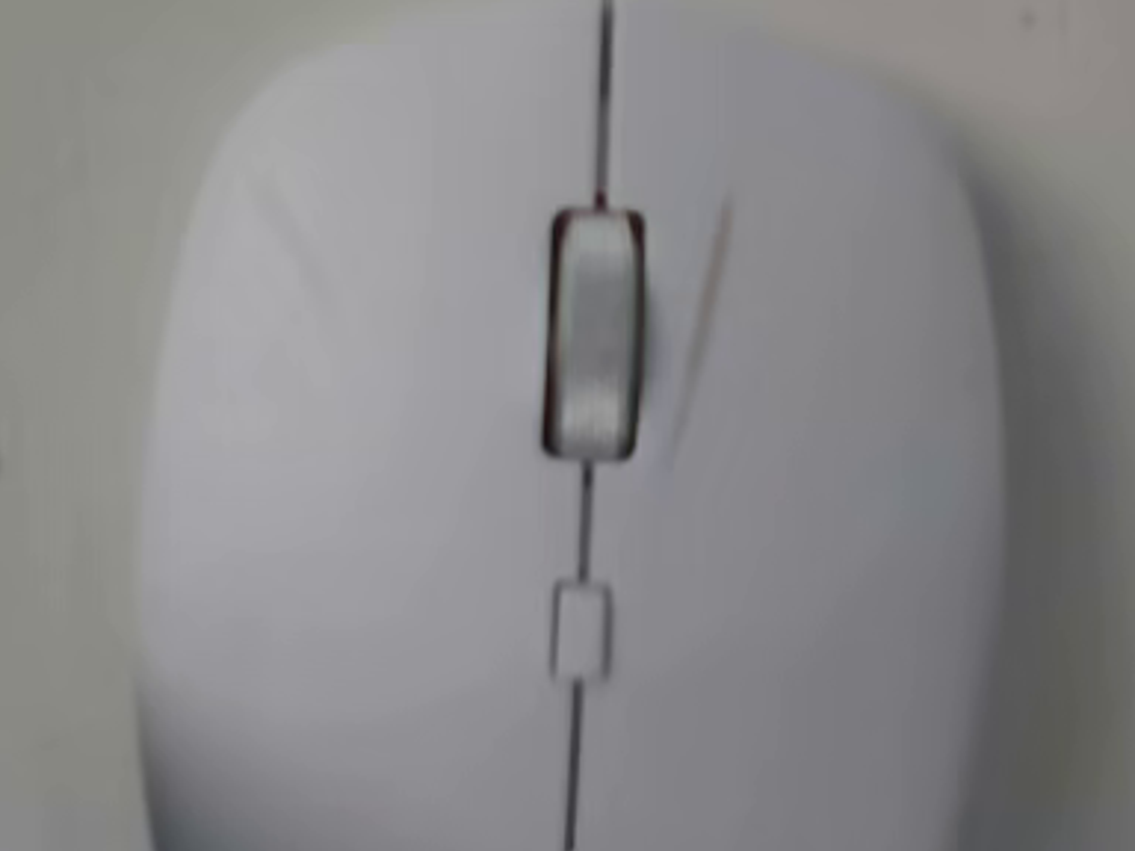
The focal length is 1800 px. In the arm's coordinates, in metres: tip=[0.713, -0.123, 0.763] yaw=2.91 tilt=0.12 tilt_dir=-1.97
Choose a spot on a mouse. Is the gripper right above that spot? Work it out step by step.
Mouse: at (574, 456)
Where the gripper would land: (622, 636)
Offset right in the image ~ -0.004 m
Offset up in the image ~ 0.013 m
Image right, in the arm's axes = (cos(yaw), sin(yaw)) = (cos(2.91), sin(2.91)) = (-0.973, 0.230)
Image up, in the arm's axes = (-sin(yaw), cos(yaw)) = (-0.230, -0.973)
Move = offset right * image right + offset up * image up = -0.004 * (-0.973, 0.230) + 0.013 * (-0.230, -0.973) = (0.001, -0.014) m
New position = tip + move = (0.713, -0.123) + (0.001, -0.014) = (0.714, -0.137) m
Distance to move = sqrt(0.001**2 + (-0.014)**2) = 0.014 m
Lined up (within 0.02 m)? 0.014 < 0.02, so yes
